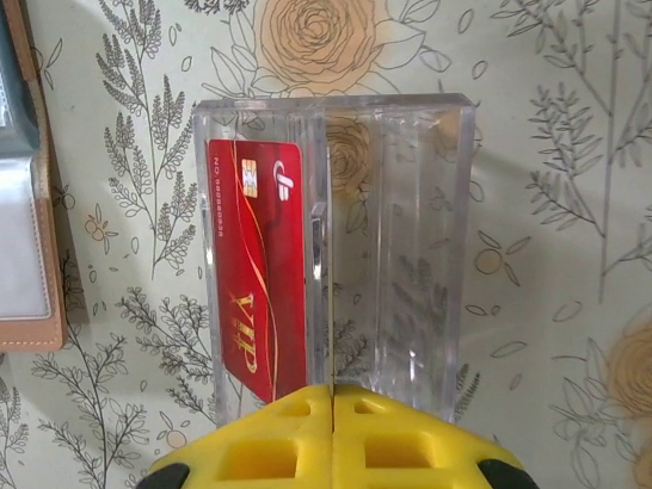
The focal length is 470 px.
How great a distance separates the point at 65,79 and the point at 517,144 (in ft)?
0.528

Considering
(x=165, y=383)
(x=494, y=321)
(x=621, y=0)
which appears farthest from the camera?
(x=165, y=383)

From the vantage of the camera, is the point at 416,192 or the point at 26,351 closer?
the point at 416,192

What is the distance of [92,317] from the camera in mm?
191

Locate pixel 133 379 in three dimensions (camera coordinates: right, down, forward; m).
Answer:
(-0.081, 0.057, 0.196)

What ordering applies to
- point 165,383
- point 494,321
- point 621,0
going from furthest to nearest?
point 165,383 > point 494,321 > point 621,0

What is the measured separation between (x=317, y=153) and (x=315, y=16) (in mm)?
65

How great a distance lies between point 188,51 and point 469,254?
0.121 m

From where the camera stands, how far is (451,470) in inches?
2.41

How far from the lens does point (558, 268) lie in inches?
6.40

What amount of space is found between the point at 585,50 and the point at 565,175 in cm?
4.0

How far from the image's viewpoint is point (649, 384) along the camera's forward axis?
170 mm

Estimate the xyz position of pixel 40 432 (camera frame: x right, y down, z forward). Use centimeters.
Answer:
(-12.8, 8.4, 21.0)

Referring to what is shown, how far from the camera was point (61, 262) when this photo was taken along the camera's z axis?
0.610ft

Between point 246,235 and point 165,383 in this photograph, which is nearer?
point 246,235

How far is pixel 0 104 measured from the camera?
15.7 centimetres

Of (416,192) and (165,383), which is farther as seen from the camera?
(165,383)

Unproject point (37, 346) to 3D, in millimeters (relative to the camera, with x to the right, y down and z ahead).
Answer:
(-111, 39, 179)

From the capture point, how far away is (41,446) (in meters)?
0.212

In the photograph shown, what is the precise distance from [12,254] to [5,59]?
69 mm

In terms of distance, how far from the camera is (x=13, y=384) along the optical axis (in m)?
0.204

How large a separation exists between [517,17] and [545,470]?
16.7 cm

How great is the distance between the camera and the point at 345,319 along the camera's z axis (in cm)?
17.7
